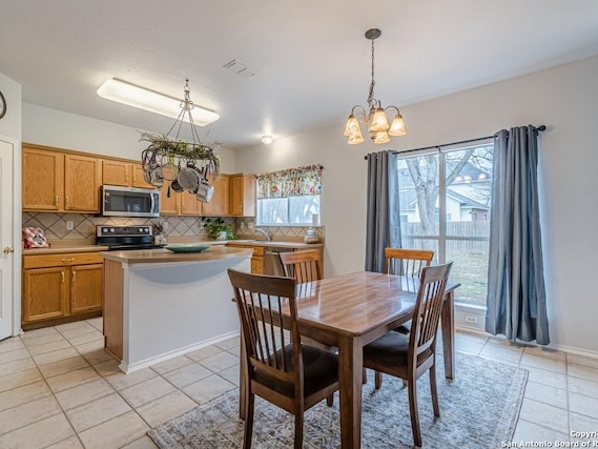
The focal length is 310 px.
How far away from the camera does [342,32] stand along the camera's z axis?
2.35 m

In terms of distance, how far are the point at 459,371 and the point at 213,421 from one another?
1.91 meters

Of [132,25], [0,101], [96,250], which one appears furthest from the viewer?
[96,250]

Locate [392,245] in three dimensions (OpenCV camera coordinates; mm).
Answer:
(1134, 255, 3781)

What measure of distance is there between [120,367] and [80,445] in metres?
0.93

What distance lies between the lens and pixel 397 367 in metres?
1.70

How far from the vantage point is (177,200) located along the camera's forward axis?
16.4 feet

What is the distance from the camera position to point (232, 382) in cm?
235

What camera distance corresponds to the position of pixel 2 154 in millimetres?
3140

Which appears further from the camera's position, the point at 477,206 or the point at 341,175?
the point at 341,175

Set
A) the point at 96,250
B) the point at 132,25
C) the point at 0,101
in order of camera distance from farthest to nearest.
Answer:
the point at 96,250, the point at 0,101, the point at 132,25

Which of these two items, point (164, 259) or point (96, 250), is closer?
point (164, 259)

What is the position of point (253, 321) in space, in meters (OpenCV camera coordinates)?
(-0.23, 0.48, 1.56)

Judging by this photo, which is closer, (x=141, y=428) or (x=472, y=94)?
(x=141, y=428)

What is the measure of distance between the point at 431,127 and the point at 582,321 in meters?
2.38

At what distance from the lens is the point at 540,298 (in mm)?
2855

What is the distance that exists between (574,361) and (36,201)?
18.8ft

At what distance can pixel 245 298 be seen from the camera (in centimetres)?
165

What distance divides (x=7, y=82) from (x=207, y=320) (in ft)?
10.2

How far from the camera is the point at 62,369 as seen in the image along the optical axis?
2550 millimetres

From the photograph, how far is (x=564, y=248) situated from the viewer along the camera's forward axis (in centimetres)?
285

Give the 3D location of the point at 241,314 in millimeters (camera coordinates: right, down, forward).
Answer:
(-295, 462, 1597)

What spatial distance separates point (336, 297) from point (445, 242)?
88.3 inches
